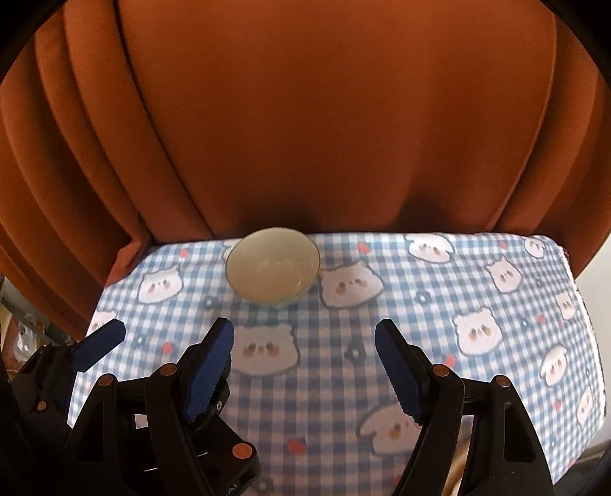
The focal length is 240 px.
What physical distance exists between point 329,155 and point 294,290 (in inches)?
7.74

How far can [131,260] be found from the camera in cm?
37.7

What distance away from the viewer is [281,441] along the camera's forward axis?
8.72 inches

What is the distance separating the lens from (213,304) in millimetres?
350

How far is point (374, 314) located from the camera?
0.328 meters

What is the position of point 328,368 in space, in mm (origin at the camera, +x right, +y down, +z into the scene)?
(33, 139, 282)

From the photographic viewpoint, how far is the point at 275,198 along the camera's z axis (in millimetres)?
370

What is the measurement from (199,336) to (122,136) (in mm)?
317

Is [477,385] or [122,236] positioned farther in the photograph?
[122,236]

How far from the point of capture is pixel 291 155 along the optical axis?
1.003ft

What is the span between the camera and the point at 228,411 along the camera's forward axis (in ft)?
0.806

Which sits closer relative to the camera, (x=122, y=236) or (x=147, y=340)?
(x=147, y=340)

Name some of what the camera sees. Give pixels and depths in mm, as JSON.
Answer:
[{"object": "rust-orange pleated curtain", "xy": [325, 115], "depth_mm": 254}]

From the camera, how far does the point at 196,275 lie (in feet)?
1.271

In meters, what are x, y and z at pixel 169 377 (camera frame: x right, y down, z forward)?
(-0.051, 0.044, 0.072)

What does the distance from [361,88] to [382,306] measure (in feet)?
0.996

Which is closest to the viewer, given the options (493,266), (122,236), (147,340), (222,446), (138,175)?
(222,446)

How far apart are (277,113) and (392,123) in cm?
15.2
